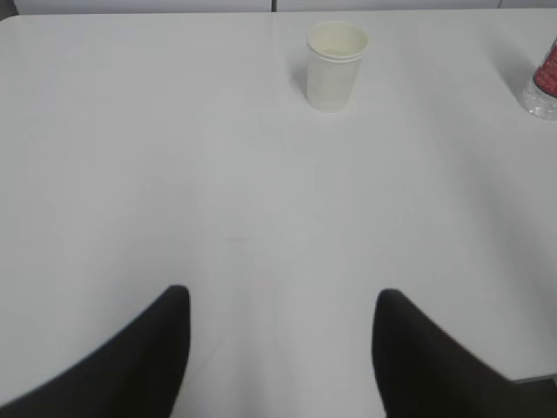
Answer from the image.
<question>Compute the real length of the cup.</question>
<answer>4.1 inches.</answer>
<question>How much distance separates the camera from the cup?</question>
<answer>20.3 inches.</answer>
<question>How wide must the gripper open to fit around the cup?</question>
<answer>2.2 inches.</answer>
